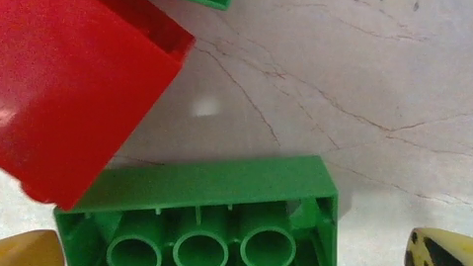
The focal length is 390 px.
A robot ignoring depth compares the image sizes of the long green brick at x=202, y=235 and the red block at x=59, y=72. Would it overestimate or underestimate the true size of the long green brick at x=202, y=235 relative to the red block at x=59, y=72? Answer: Underestimate
Moving straight at a fixed speed, which of the red block at x=59, y=72 or the long green brick at x=202, y=235 would take the camera more seconds to touch? Answer: The long green brick
If the red block at x=59, y=72 and the long green brick at x=202, y=235 were accidentally swapped, on which side of the red block at x=59, y=72 would the long green brick at x=202, y=235 then be, left or right? Answer: Left
If the gripper were lined up over the red block at x=59, y=72 but meant to reach the long green brick at x=202, y=235, which way should it shift in the image, left or right? Answer: Right
